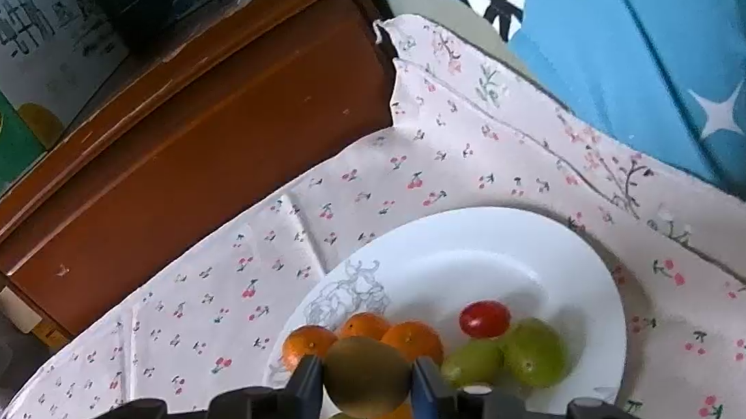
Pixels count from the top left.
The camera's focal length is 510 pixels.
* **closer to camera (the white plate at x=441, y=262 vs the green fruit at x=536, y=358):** green fruit
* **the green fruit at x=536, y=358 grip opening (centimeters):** 2.8
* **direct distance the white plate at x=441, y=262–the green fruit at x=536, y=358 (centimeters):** 11.2
